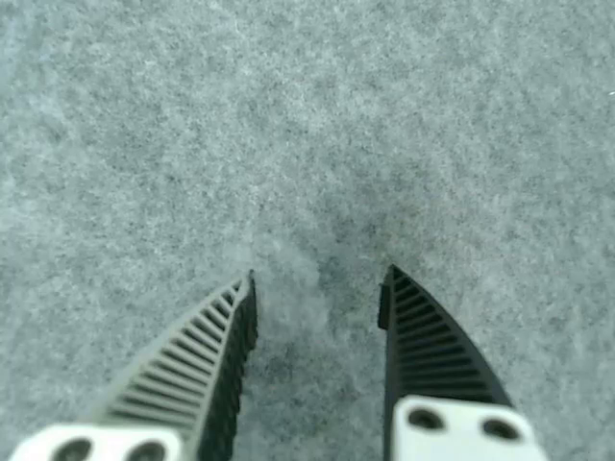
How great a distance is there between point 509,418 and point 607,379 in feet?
0.486

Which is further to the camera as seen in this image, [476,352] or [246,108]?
[246,108]

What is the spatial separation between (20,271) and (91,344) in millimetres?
27

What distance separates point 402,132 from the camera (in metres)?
0.158

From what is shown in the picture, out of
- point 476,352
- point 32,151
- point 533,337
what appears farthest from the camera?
point 533,337

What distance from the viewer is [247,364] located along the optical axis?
0.441 ft

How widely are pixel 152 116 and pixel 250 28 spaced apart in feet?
0.143

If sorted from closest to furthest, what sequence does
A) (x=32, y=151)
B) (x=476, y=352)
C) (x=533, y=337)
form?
1. (x=476, y=352)
2. (x=32, y=151)
3. (x=533, y=337)

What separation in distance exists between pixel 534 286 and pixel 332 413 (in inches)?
3.81

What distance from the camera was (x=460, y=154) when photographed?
6.54 inches

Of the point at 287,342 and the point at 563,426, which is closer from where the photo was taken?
the point at 287,342

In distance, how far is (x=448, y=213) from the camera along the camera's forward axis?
6.42 inches

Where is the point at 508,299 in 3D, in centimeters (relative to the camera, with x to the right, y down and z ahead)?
(7.9, 2.6, 17.1)

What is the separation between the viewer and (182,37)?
133 mm

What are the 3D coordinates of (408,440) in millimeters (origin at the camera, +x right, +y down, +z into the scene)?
(16, 33, 69)

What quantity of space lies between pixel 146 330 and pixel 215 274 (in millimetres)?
25

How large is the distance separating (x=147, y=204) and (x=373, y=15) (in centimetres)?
10.3

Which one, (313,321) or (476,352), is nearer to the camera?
(476,352)

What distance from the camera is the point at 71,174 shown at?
12.1 cm

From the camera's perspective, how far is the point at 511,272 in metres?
0.172

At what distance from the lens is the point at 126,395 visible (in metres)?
0.081

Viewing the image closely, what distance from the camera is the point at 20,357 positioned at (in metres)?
0.115

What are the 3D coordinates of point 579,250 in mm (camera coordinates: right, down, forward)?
(116, 7, 184)
